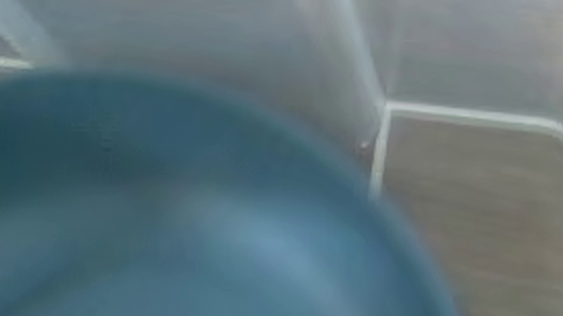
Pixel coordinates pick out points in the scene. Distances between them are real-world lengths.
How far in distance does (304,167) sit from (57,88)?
6.8 cm

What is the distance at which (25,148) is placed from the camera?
0.19m

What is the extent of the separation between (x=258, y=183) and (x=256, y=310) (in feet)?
0.12

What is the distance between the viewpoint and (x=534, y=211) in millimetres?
202

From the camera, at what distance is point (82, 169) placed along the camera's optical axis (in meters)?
0.20

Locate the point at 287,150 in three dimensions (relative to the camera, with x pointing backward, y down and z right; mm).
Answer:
(-181, -2, 2)

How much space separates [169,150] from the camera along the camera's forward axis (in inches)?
7.55

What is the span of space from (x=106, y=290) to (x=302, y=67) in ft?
0.28

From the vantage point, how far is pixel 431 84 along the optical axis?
8.28 inches

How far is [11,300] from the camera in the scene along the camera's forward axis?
20.7 centimetres

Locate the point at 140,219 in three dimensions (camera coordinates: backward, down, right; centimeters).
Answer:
(-20.1, 1.8, -4.0)

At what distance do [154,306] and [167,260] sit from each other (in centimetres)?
1.4

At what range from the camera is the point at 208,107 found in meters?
0.19

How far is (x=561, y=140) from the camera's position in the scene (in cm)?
20.7

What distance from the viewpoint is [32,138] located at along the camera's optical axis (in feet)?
0.63

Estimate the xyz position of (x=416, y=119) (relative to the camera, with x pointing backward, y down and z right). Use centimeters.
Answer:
(-21.6, -1.2, 4.4)
